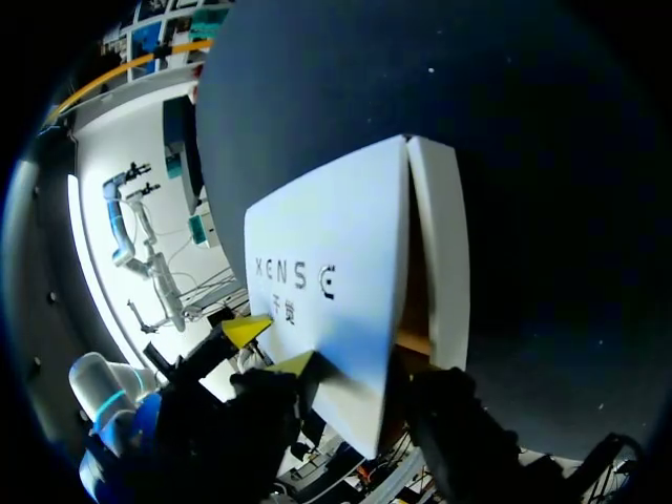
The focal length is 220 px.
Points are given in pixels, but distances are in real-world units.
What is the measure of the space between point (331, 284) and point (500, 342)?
10.6 centimetres

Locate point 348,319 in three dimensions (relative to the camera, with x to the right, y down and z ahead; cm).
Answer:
(-0.1, 2.1, 9.1)

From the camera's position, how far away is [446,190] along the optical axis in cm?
7.5

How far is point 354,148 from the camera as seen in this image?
0.423 feet

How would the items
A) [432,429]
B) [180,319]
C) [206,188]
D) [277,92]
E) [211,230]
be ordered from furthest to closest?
[211,230] > [180,319] > [206,188] > [277,92] > [432,429]

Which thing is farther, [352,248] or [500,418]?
[500,418]

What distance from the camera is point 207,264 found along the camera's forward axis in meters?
2.571

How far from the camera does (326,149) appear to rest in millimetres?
147

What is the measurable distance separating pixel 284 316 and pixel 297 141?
0.479ft

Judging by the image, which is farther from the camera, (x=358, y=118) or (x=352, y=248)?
(x=358, y=118)

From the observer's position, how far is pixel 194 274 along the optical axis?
2458 millimetres

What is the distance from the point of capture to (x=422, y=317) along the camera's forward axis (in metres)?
0.084

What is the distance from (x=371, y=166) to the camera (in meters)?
0.079

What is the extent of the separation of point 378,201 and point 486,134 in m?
0.063

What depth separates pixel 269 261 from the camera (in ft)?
0.518

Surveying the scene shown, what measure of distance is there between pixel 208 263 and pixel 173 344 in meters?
1.344

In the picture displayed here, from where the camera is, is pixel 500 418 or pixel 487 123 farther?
pixel 500 418

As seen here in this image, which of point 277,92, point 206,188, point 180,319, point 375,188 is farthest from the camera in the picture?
point 180,319

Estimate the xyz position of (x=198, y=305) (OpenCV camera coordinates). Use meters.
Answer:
(-1.219, 0.283, 1.440)

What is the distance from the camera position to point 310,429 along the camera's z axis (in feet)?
4.551

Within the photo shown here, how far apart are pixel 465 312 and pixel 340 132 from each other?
134mm

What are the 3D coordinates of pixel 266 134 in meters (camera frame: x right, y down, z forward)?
(-0.094, -0.149, 0.197)

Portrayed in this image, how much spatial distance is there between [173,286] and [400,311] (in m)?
1.943
